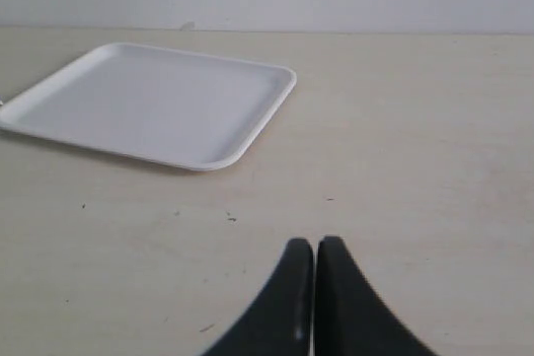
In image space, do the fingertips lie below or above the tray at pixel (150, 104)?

below

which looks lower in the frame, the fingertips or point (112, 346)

point (112, 346)

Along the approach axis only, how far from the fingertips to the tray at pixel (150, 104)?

15.7 inches

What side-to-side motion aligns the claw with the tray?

left 6.7 inches

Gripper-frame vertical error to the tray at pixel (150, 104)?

down 2.9 inches

